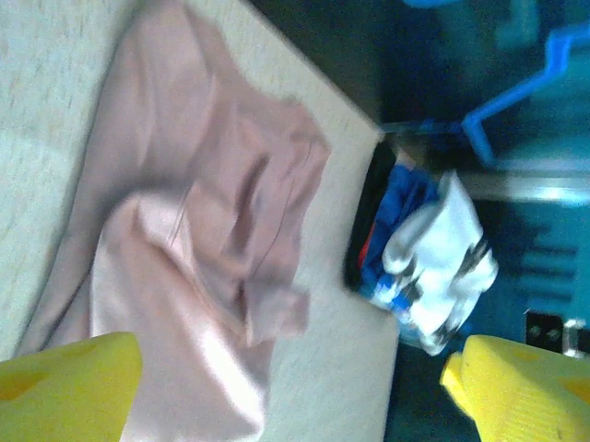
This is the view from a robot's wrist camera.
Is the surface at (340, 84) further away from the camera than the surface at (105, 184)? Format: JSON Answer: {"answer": true}
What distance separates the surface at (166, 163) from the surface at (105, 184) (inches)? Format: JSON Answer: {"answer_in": 2.2}
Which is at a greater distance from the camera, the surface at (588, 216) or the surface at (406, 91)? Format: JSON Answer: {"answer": "surface at (588, 216)"}
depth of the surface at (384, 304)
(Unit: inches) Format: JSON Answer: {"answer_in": 23.3}
